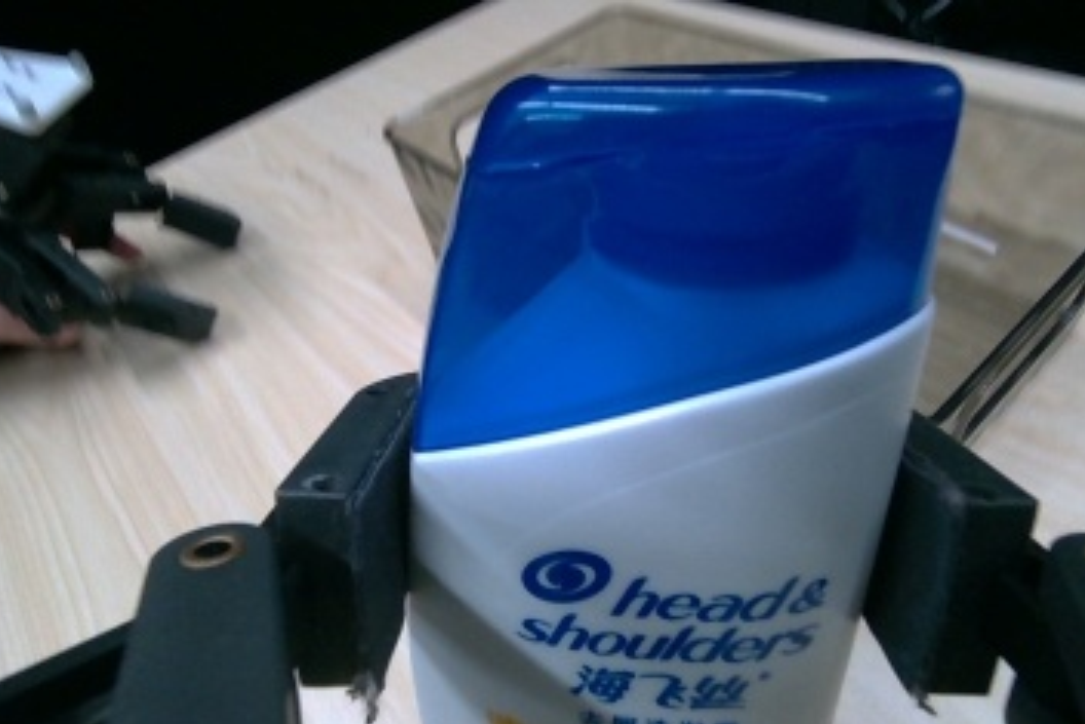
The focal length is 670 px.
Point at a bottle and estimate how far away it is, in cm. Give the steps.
Pixel: (679, 331)
Edge pixels: (422, 365), (904, 432)
Apparent span = √((904 − 422)² + (432 − 365)²) = 487 px
Actual span ≈ 5.2 cm
Depth = focal length × actual span / apparent span = 670 × 5.2 / 487 = 7.2 cm
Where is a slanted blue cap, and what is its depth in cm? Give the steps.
Pixel: (691, 238)
Edge pixels: (442, 263), (935, 239)
Apparent span = √((935 − 442)² + (263 − 239)²) = 494 px
Actual span ≈ 4.8 cm
Depth = focal length × actual span / apparent span = 670 × 4.8 / 494 = 6.5 cm
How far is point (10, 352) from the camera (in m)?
0.379
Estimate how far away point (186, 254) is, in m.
0.417
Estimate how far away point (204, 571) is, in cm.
6.2
